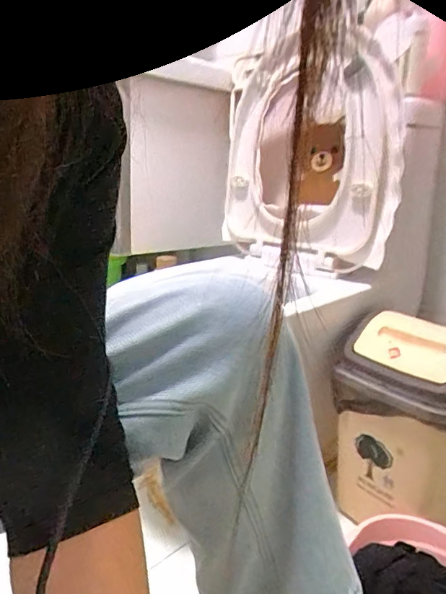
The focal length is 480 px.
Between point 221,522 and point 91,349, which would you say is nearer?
point 91,349

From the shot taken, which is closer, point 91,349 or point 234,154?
point 91,349

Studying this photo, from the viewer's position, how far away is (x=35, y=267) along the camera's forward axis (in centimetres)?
31.1

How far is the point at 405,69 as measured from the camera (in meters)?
0.894

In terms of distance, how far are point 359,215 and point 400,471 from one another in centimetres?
43.0

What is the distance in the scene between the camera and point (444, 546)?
694mm

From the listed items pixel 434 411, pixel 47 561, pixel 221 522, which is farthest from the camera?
pixel 434 411

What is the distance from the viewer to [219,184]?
1320mm

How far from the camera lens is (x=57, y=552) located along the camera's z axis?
0.260 meters

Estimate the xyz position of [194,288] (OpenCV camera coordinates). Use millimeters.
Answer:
(-25, -7, 427)

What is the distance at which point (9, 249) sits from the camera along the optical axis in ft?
1.023

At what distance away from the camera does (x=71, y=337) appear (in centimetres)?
30.7

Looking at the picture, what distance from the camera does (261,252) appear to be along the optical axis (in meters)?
1.026

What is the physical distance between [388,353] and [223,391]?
1.462 feet

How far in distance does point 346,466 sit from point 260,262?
17.35 inches

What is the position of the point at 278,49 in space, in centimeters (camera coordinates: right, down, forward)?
(10.8, -48.5, 93.6)

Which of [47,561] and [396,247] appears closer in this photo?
[47,561]

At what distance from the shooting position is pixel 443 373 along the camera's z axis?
685 millimetres

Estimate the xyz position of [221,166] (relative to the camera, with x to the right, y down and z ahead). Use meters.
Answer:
(-0.003, -0.363, 1.326)

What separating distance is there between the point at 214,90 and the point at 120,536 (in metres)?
1.274

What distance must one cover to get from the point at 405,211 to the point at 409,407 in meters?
0.552

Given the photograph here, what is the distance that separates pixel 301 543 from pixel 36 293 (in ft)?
1.150

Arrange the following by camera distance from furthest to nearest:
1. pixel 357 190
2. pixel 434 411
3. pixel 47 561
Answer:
pixel 357 190
pixel 434 411
pixel 47 561
